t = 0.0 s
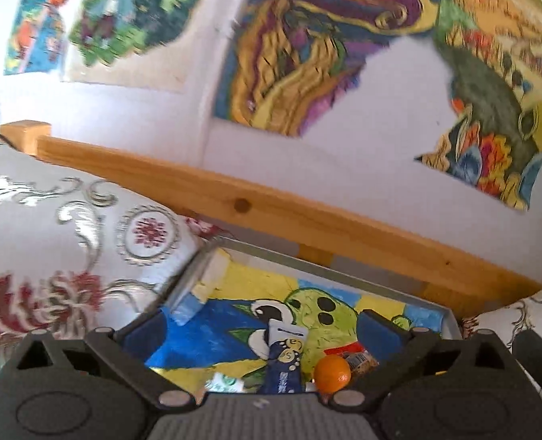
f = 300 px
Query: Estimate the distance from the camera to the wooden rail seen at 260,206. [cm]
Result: 36.7
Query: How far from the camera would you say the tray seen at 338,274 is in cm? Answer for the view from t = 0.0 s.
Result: 37.8
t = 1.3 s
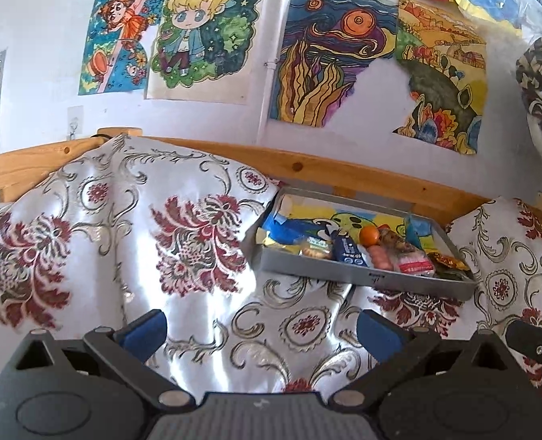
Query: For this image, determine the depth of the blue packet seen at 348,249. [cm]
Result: 45.2
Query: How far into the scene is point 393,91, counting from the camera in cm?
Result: 60.8
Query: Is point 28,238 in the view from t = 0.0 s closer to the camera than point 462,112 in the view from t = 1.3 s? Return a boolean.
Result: True
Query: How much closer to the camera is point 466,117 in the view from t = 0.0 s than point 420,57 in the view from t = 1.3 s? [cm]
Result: 21.9
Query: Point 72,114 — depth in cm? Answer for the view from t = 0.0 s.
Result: 42.1
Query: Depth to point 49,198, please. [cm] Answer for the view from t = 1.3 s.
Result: 33.2
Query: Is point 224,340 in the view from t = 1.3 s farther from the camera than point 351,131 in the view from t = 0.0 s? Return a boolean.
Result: False
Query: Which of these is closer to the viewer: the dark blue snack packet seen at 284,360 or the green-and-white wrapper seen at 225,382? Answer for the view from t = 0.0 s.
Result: green-and-white wrapper
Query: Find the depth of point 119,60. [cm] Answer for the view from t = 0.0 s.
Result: 38.3
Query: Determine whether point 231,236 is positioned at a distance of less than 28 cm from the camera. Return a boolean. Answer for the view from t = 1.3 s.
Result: False
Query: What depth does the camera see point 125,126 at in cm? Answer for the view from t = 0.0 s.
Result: 41.9
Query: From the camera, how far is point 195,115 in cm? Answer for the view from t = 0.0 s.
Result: 40.2
